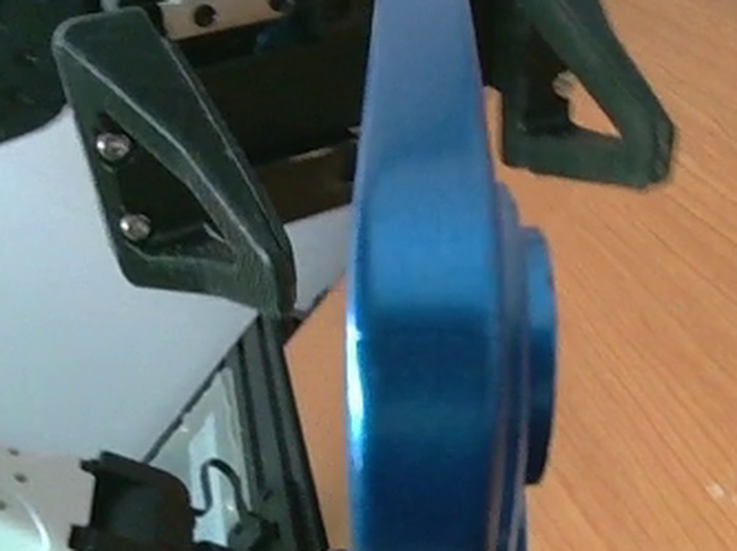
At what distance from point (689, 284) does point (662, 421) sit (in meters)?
0.067

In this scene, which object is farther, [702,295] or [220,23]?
[702,295]

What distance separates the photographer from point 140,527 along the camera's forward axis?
45.6 centimetres

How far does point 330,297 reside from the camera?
2.245 ft

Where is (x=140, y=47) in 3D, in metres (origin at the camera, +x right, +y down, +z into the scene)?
(-0.048, -0.048, 0.186)

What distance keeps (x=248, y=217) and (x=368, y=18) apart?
0.083 metres

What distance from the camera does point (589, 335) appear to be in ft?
1.424

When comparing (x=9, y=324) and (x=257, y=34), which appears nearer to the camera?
(x=257, y=34)

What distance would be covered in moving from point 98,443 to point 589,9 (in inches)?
28.19

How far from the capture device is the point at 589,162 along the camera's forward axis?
21.2cm

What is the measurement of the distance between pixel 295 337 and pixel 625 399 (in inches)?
13.86

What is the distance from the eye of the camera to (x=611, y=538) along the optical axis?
36.6 centimetres

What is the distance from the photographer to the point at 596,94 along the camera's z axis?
20.0 cm

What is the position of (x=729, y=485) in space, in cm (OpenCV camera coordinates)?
(14.1, 8.2, 33.3)

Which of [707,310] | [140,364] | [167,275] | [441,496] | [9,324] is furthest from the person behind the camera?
[140,364]

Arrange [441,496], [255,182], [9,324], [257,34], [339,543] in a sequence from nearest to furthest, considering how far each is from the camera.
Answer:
[441,496] < [255,182] < [257,34] < [339,543] < [9,324]

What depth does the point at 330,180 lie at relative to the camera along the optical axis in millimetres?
240

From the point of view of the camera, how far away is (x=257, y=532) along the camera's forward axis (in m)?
0.571

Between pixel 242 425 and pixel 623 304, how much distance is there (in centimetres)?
37.2

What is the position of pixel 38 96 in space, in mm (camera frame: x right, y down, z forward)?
(-107, -58, 286)

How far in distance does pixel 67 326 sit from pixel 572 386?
47.9cm

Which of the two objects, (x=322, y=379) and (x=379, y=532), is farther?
(x=322, y=379)

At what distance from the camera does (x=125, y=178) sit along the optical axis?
20.1 centimetres
